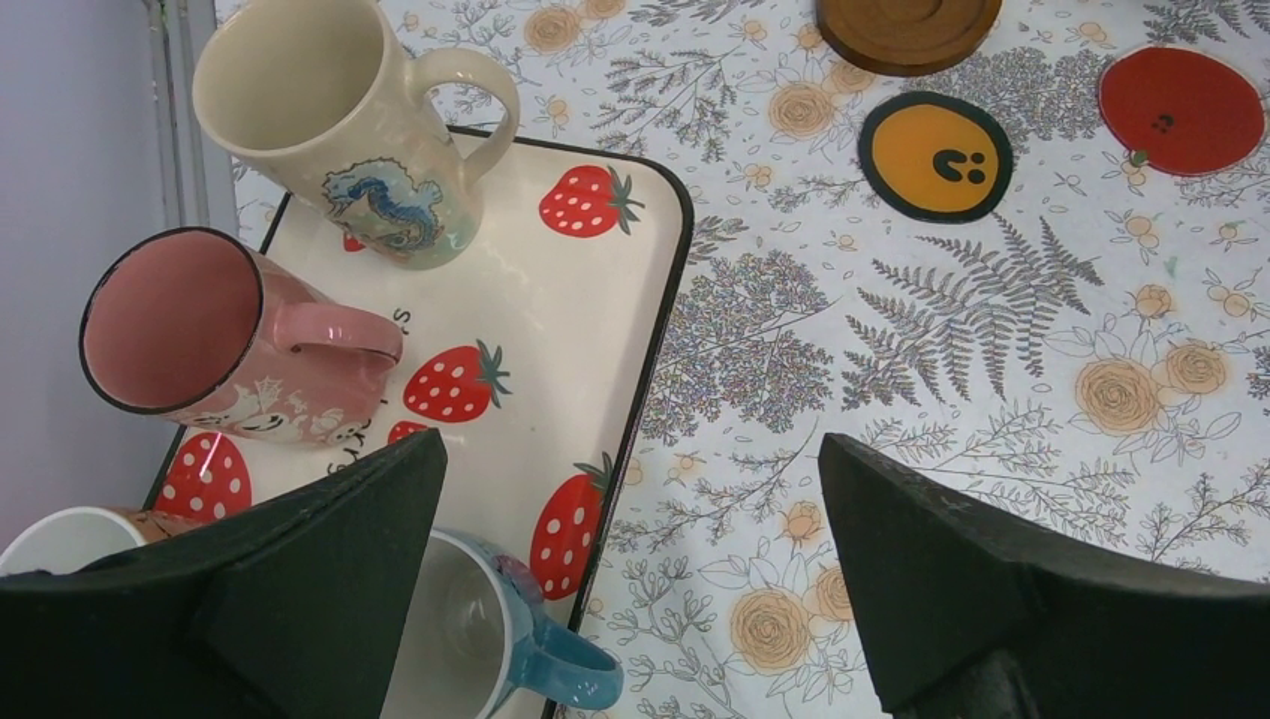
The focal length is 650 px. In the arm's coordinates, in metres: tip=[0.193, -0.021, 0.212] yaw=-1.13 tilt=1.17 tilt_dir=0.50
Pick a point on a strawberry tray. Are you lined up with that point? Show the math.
Strawberry tray: pixel (646, 298)
Spot straight below the gripper: (687, 513)
Offset right in the picture: about -0.020 m
Offset up in the picture: about 0.121 m
Picture right, in the arm's axes = (cos(yaw), sin(yaw)) = (cos(-1.13), sin(-1.13)) = (0.427, -0.904)
Picture up, in the arm's axes = (-sin(yaw), cos(yaw)) = (0.904, 0.427)
Move = offset right * picture right + offset up * picture up = -0.020 * (0.427, -0.904) + 0.121 * (0.904, 0.427) = (0.101, 0.070) m
Goal = tip + move = (0.193, -0.021) + (0.101, 0.070) = (0.294, 0.049) m
Length of the move = sqrt(0.101^2 + 0.070^2) = 0.123 m
Lined up (within 0.02 m)? 0.123 >= 0.02, so no
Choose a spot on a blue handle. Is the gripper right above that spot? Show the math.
Blue handle: pixel (580, 685)
Spot straight below the gripper: (687, 513)
Offset right in the picture: about -0.037 m
Offset up in the picture: about -0.071 m
Picture right, in the arm's axes = (cos(yaw), sin(yaw)) = (cos(-1.13), sin(-1.13)) = (0.427, -0.904)
Picture up, in the arm's axes = (-sin(yaw), cos(yaw)) = (0.904, 0.427)
Move = offset right * picture right + offset up * picture up = -0.037 * (0.427, -0.904) + (-0.071) * (0.904, 0.427) = (-0.080, 0.003) m
Goal = tip + move = (0.193, -0.021) + (-0.080, 0.003) = (0.113, -0.018) m
Length of the move = sqrt((-0.080)^2 + 0.003^2) = 0.080 m
Lined up (within 0.02 m)? 0.080 >= 0.02, so no
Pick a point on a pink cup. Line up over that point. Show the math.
Pink cup: pixel (225, 336)
Spot straight below the gripper: (687, 513)
Offset right in the picture: about -0.234 m
Offset up in the picture: about 0.087 m
Picture right, in the arm's axes = (cos(yaw), sin(yaw)) = (cos(-1.13), sin(-1.13)) = (0.427, -0.904)
Picture up, in the arm's axes = (-sin(yaw), cos(yaw)) = (0.904, 0.427)
Move = offset right * picture right + offset up * picture up = -0.234 * (0.427, -0.904) + 0.087 * (0.904, 0.427) = (-0.021, 0.249) m
Goal = tip + move = (0.193, -0.021) + (-0.021, 0.249) = (0.172, 0.228) m
Length of the move = sqrt((-0.021)^2 + 0.249^2) = 0.250 m
Lined up to begin with (within 0.02 m)? 0.250 >= 0.02, so no
